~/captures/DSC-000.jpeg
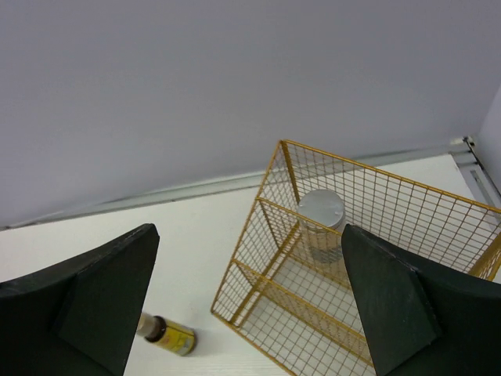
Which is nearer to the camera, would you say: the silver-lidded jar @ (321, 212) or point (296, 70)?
the silver-lidded jar @ (321, 212)
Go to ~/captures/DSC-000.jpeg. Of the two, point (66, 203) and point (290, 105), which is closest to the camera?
point (290, 105)
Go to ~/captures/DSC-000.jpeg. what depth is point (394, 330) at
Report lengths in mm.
94 millimeters
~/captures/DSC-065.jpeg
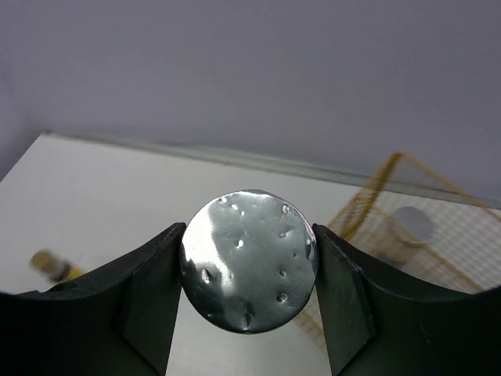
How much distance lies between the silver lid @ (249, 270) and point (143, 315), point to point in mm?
41 millimeters
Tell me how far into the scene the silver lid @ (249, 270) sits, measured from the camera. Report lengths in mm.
116 millimeters
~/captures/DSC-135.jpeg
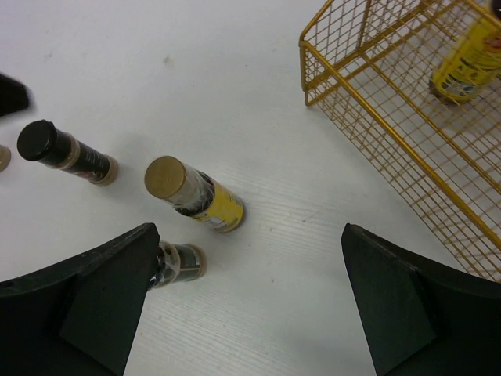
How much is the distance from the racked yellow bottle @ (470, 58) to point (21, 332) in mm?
297 millimeters
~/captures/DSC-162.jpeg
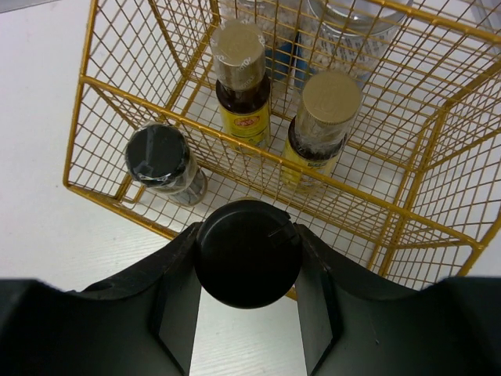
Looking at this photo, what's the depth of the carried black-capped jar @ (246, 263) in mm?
113 millimeters
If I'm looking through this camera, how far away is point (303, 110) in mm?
149 millimeters
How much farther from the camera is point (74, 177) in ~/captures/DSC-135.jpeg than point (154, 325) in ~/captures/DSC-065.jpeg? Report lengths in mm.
287 millimeters
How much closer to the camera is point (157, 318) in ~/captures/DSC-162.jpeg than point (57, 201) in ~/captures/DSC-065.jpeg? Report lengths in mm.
599 millimeters
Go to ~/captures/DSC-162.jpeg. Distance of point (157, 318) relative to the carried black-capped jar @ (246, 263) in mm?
45 millimeters
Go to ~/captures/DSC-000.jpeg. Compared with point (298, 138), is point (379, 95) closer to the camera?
yes
